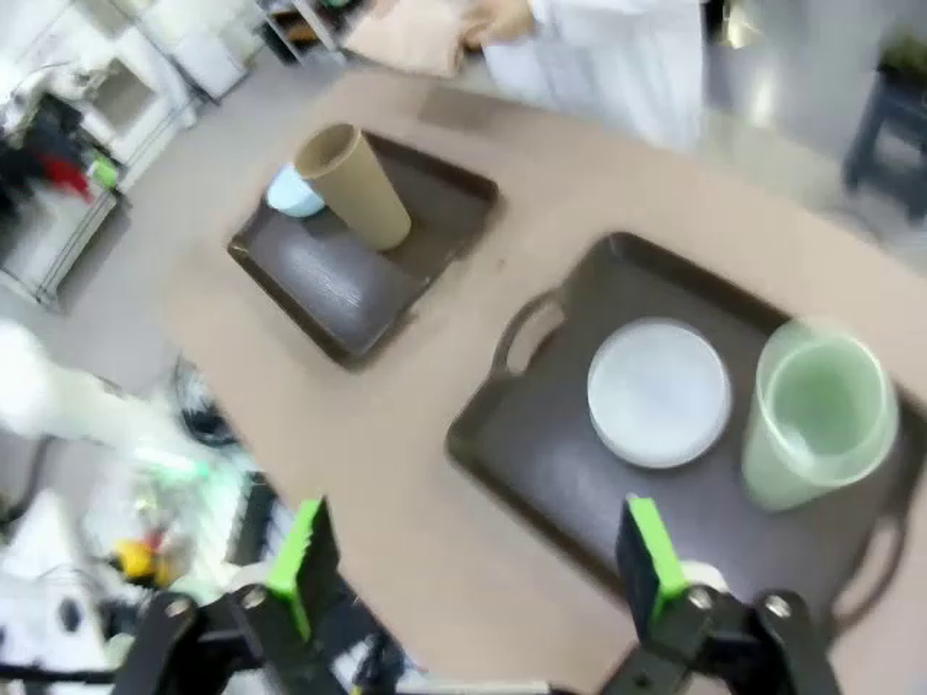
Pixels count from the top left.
Prompt: A cursor meant for the pale green cup near (821, 427) was placed on the tan cup near (349, 170) by mistake. Which direction, as seen in this photo, corrects it: left or right?
Response: right

Prompt: If a marble started at the blue bowl near (291, 196) and rolled straight toward the right edge of the photo, would it cross the photo's centre line?
Response: yes

Prompt: A curtain drawn across the picture starting from the left side would cover which first, the pale green cup near (821, 427) or the tan cup near (349, 170)?
Response: the tan cup

